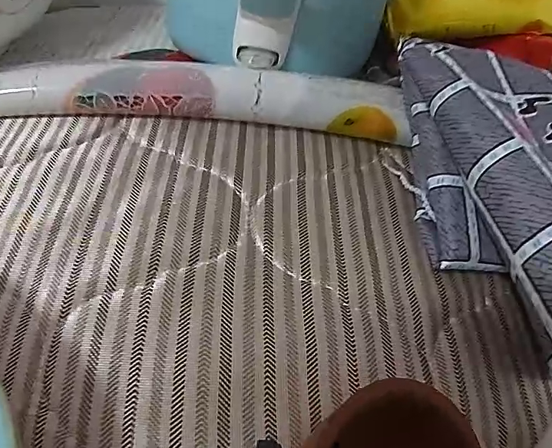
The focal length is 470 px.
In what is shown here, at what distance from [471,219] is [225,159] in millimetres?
124

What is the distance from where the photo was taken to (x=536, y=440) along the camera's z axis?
0.159 meters

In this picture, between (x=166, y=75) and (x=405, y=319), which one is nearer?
(x=405, y=319)

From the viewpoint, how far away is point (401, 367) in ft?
0.568

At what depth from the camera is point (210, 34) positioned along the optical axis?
27.2 centimetres

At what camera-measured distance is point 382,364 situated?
0.173m

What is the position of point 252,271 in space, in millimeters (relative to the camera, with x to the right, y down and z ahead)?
(-10, 20, 193)

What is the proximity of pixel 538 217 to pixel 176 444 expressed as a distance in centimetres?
16.2

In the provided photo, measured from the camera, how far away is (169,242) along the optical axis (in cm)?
19.6

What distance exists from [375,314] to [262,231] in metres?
0.062

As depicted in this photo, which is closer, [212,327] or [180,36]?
[212,327]

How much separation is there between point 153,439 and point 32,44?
31.5 centimetres

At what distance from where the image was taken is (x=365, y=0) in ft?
0.888

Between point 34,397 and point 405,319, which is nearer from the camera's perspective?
point 34,397

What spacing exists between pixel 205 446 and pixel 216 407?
0.57 inches

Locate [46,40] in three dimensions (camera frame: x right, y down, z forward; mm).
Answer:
(-175, -153, 319)

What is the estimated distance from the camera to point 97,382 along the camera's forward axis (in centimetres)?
14.8

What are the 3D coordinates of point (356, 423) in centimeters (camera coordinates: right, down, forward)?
(2.0, 5.0, 11.0)

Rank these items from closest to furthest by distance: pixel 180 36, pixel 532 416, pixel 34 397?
pixel 34 397, pixel 532 416, pixel 180 36

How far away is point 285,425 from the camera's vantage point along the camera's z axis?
149mm

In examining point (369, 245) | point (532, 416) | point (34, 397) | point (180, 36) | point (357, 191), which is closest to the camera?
point (34, 397)

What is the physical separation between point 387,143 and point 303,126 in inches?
1.98

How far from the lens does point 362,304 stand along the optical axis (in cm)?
19.2
